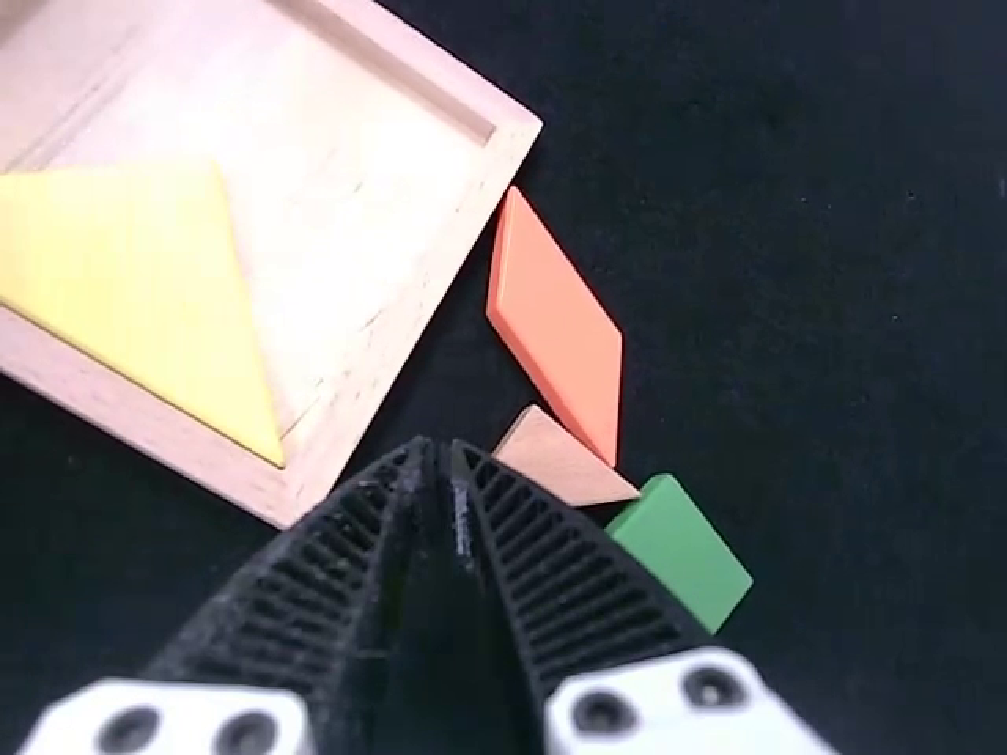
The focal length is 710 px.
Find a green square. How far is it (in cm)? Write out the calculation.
Location: (666, 534)
Edges: (637, 502), (738, 599)
Size in pixels = sqrt((738 - 637)**2 + (599 - 502)**2) = 140 px
Actual size ~ 3.4 cm
Depth = focal length * actual size / size in pixels = 710 * 3.4 / 140 = 17.2 cm
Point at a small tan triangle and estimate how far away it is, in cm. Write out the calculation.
Location: (537, 447)
Edges: (511, 428), (604, 502)
Size in pixels = sqrt((604 - 511)**2 + (502 - 428)**2) = 119 px
Actual size ~ 2.8 cm
Depth = focal length * actual size / size in pixels = 710 * 2.8 / 119 = 16.7 cm
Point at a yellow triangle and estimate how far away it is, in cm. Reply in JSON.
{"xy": [117, 255], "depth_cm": 14.8}
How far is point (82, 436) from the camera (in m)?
0.143
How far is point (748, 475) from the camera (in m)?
0.195
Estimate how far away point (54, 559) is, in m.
0.136
